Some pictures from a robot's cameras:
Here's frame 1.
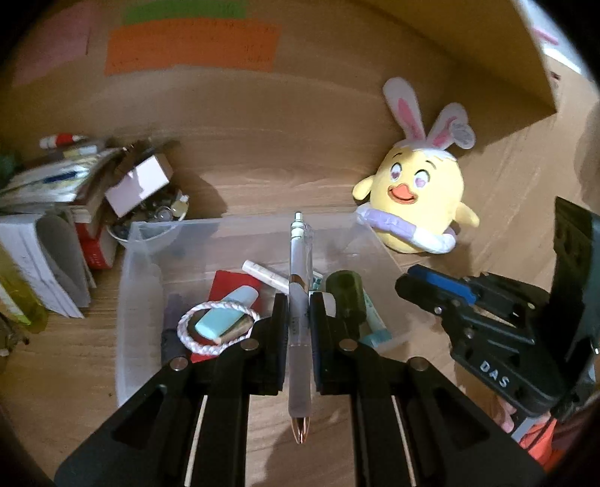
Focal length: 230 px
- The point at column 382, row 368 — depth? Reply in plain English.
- That's 6.4 cm.
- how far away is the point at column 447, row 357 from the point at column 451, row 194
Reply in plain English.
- ~22.7 cm
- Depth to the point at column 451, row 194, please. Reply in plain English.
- About 27.6 cm.
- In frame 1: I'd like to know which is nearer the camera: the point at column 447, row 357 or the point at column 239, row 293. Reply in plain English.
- It's the point at column 239, row 293.
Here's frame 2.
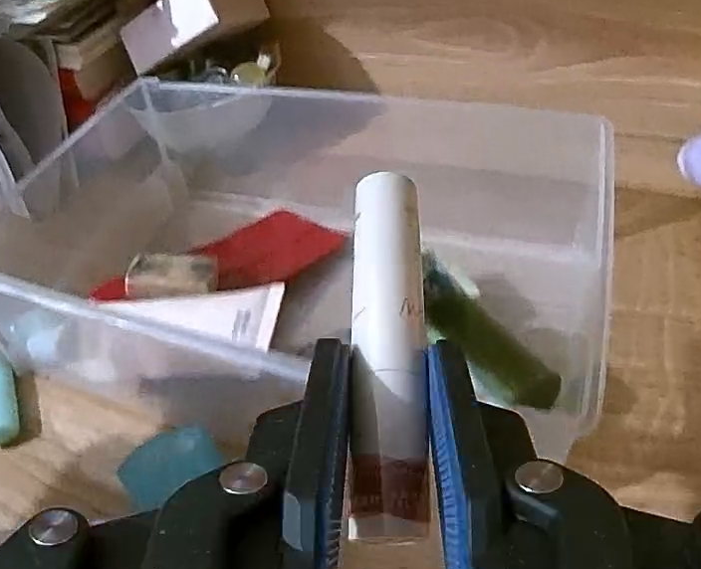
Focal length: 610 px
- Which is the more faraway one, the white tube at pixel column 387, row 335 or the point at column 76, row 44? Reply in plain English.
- Probably the point at column 76, row 44.
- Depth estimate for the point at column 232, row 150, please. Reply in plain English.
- That's 33.7 cm.
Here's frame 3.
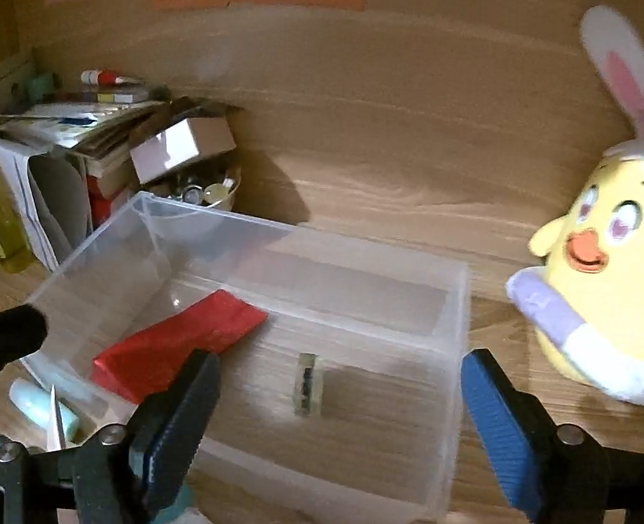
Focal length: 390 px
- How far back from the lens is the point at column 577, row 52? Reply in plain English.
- The depth is 22.2 cm.
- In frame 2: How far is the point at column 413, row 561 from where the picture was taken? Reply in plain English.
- Around 20.1 cm.
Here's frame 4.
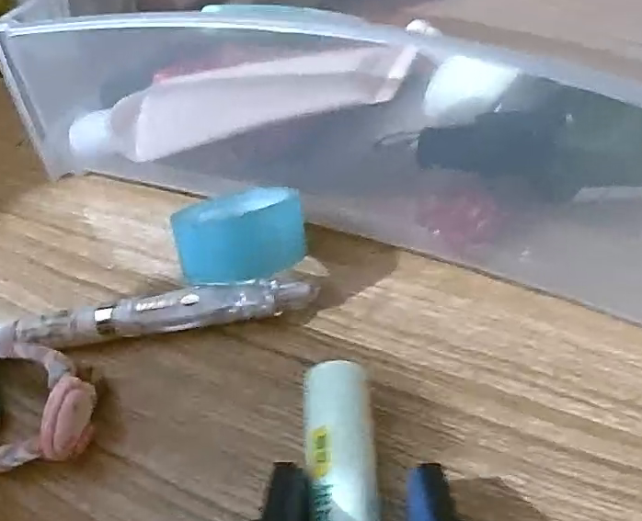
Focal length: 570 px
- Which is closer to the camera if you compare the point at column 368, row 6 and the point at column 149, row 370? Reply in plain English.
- the point at column 149, row 370
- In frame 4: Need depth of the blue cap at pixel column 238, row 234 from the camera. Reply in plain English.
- The blue cap at pixel column 238, row 234 sits about 15.4 cm away.
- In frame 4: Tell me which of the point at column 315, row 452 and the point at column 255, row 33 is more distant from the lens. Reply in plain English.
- It's the point at column 255, row 33.
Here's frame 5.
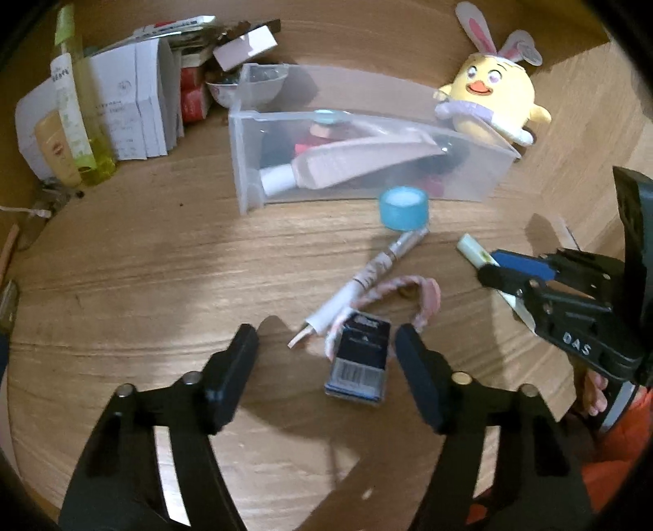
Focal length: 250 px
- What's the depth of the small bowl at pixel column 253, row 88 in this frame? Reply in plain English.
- 22.0 cm from the camera.
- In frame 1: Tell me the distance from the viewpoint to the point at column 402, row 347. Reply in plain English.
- That's 23.7 cm.
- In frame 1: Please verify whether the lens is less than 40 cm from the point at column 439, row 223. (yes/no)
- Yes.
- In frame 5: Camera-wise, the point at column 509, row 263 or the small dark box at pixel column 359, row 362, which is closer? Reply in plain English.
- Looks like the small dark box at pixel column 359, row 362.
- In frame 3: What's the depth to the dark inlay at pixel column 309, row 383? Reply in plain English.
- Close to 23.2 cm.
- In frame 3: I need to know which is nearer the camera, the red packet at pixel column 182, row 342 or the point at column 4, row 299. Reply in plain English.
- The red packet at pixel column 182, row 342.
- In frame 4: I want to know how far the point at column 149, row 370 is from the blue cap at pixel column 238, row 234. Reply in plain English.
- Approximately 4.7 cm.
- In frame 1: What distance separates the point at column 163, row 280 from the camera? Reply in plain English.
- Estimated at 22.5 cm.
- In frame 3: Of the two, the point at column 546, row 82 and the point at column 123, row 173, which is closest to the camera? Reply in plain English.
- It's the point at column 546, row 82.
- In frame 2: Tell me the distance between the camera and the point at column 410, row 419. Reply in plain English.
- Depth: 10.8 cm.
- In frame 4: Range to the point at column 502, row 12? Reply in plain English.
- 25.1 cm from the camera.
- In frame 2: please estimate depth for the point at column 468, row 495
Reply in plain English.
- Maybe 7.6 cm.
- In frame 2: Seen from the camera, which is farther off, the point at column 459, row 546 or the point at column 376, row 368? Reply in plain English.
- The point at column 376, row 368 is further.
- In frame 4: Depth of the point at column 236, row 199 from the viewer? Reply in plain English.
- I'd say 16.6 cm.
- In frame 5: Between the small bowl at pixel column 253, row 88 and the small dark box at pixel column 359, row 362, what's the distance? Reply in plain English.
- I'd say 28.1 cm.
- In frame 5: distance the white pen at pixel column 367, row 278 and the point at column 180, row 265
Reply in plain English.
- ~12.1 cm
